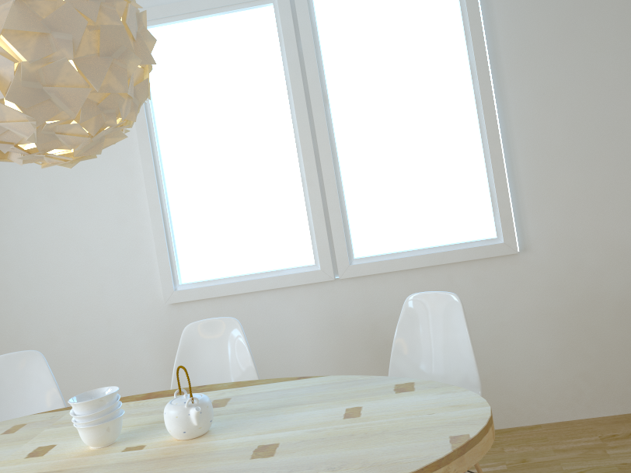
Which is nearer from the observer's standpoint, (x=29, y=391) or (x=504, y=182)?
(x=29, y=391)

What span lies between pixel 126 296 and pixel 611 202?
261 centimetres

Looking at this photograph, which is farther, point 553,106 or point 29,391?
point 553,106

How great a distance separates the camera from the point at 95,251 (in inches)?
151

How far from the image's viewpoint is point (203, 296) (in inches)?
147

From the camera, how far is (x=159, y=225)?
12.2ft

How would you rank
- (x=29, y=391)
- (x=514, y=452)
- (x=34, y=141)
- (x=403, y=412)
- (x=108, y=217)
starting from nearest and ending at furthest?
(x=34, y=141) < (x=403, y=412) < (x=29, y=391) < (x=514, y=452) < (x=108, y=217)

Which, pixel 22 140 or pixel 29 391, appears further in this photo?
pixel 29 391

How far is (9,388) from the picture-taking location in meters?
3.05

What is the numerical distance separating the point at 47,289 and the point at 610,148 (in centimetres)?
309

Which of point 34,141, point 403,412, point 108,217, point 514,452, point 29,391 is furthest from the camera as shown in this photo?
point 108,217

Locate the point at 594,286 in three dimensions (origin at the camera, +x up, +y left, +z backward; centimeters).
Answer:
(-26, -142, -349)

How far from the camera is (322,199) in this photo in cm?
360

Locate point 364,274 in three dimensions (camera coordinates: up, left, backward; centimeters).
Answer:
(-20, -25, -359)

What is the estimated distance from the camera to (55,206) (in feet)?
12.6

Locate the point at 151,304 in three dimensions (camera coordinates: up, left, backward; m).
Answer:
(-0.37, 0.89, -3.82)

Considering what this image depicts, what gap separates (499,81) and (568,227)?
823 mm

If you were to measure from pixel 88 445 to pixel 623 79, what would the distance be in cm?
291

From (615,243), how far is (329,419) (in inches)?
81.9

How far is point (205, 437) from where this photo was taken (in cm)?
211

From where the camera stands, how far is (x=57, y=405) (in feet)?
10.0

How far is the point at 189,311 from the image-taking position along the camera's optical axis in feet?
12.4

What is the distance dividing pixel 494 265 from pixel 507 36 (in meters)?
1.18
